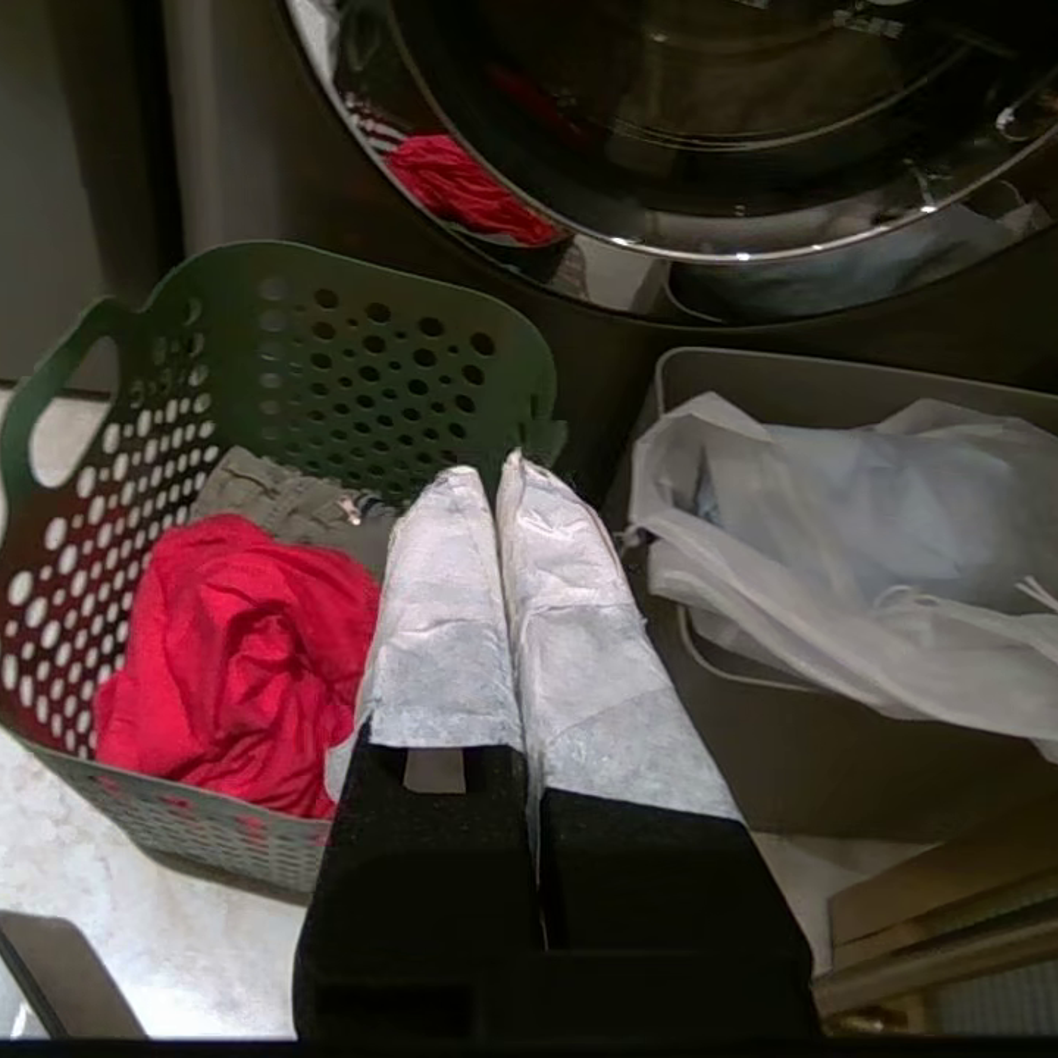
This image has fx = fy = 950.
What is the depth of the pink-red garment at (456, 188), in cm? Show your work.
Real size ≈ 10.4 cm
Endpoints: (403, 143), (521, 244)
Size in pixels = √((521 − 403)² + (244 − 143)²) = 155 px
Distance = focal length × real size ÷ size in pixels = 950 × 10.4 ÷ 155 = 63.7 cm
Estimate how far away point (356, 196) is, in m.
0.66
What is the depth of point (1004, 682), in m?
0.47
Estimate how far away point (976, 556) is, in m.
0.56
